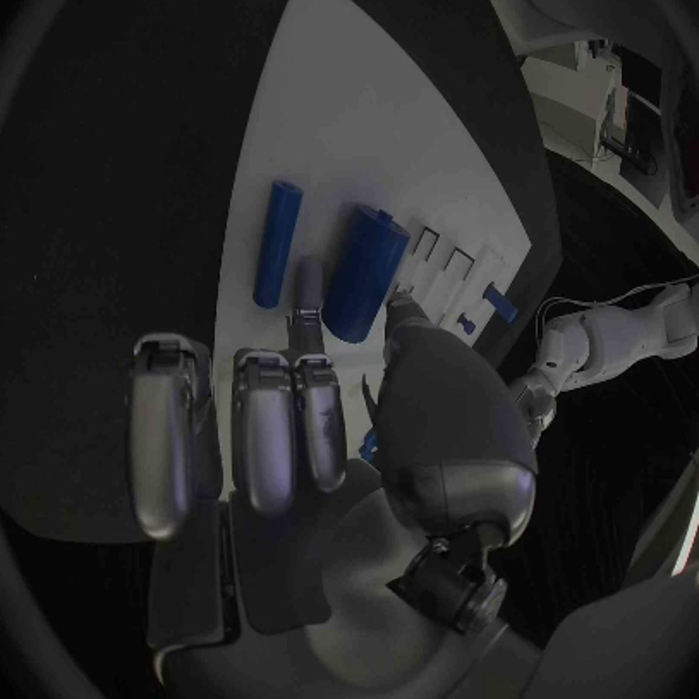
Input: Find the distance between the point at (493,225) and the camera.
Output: Maybe 20 cm.
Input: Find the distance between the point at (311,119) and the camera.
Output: Maybe 8 cm.
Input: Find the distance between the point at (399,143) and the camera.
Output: Maybe 11 cm.
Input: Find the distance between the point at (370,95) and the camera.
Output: Maybe 9 cm.
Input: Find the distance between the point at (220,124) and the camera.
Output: Maybe 7 cm.
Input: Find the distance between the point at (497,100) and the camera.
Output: Maybe 12 cm.
